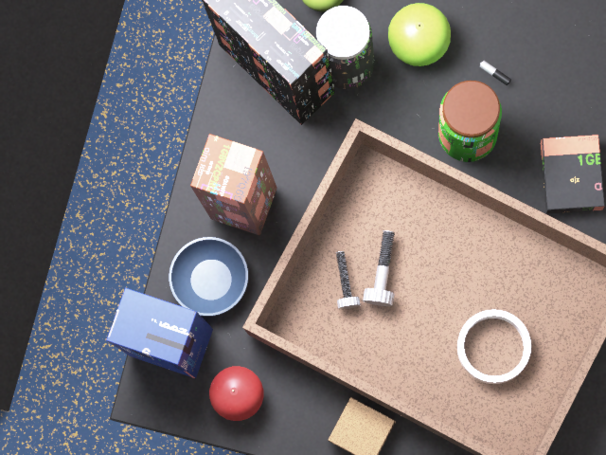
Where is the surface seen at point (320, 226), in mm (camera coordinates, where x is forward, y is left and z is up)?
(2174, -23, 2)

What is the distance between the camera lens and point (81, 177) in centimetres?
293.6

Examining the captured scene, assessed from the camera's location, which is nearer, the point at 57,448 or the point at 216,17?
the point at 216,17

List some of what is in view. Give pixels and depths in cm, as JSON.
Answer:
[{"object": "bolt", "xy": [345, 284], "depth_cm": 213.8}]

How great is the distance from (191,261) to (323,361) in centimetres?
23.1

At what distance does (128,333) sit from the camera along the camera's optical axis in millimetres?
1996

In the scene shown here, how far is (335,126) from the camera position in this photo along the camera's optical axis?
86.62 inches

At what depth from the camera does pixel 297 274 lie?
216.4cm

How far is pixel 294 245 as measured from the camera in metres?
2.098

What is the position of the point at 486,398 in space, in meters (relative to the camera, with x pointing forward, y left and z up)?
(2.119, -0.231, -0.216)

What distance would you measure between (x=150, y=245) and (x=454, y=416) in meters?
0.934

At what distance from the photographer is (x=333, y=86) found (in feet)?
7.148

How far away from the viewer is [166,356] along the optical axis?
1.988 meters

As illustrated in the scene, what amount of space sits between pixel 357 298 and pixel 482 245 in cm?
17.6

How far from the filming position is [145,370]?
2157 mm

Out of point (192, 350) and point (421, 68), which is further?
point (421, 68)

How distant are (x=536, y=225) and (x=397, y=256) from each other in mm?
183
